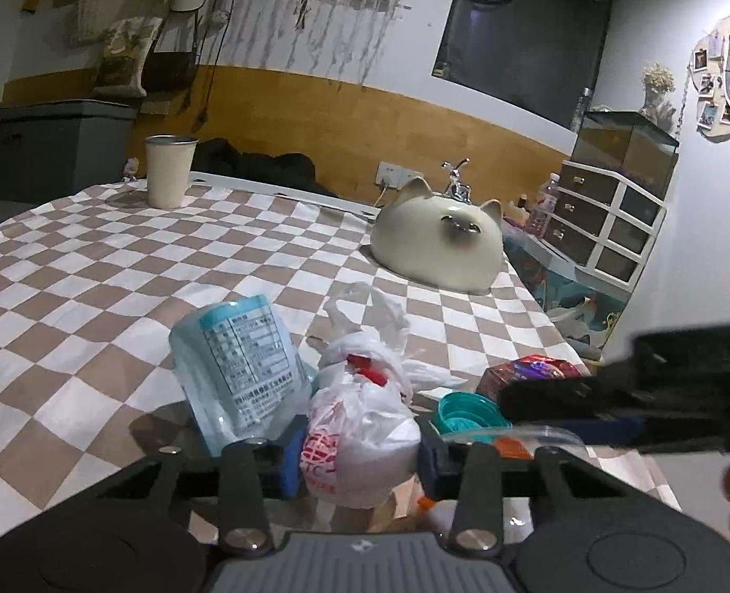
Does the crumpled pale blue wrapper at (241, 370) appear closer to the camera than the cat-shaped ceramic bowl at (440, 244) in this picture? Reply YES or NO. YES
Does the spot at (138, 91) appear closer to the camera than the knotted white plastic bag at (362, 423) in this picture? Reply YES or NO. NO
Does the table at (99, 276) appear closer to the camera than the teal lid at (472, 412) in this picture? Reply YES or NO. NO
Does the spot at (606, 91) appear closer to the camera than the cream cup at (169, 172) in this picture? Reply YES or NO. NO
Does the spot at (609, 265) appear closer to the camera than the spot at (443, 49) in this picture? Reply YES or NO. YES
